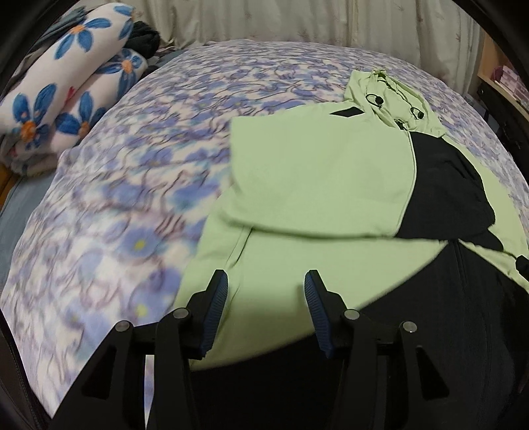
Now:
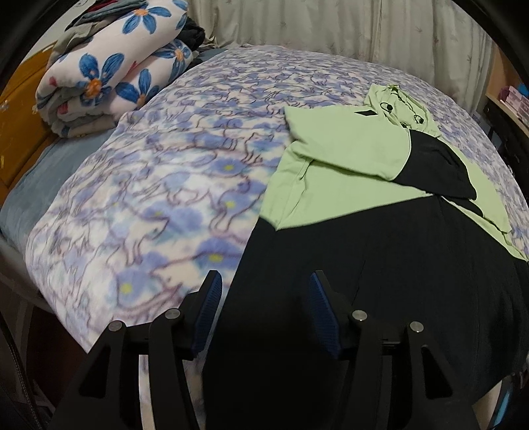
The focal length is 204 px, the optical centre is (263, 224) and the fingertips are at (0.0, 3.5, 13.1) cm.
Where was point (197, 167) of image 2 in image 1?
[108, 243]
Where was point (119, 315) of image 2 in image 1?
out of view
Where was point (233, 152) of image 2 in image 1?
[148, 215]
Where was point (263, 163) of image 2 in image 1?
[184, 231]
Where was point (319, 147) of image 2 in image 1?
[268, 194]
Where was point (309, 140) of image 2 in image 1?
[253, 184]
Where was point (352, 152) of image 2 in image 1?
[327, 190]
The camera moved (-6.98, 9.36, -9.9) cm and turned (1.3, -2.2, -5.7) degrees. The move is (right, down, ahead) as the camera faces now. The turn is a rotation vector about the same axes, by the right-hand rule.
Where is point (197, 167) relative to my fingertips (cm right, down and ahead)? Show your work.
In image 1: (108, 243)
Lens distortion: too large to triangulate
Depth ≈ 28.7 cm
Right of the camera ≈ -9.9 cm
Down from the camera ≈ -8.6 cm
From the fingertips = (right, down, depth) - fingertips = (-9.9, -8.6, 28.7) - (0.0, 3.5, 13.1) = (-9.9, -12.1, 15.6) cm
Between the fingers? no
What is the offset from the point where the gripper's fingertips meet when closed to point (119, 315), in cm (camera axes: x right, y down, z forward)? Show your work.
In image 1: out of view, so can't triangulate
Depth ≈ 14.0 cm
Right of the camera ≈ -13.3 cm
Down from the camera ≈ 8.5 cm
From the fingertips = (right, down, depth) - fingertips = (-13.3, 8.5, 14.0) - (0.0, 3.5, 13.1) = (-13.3, 5.0, 0.9) cm
Between the fingers? no
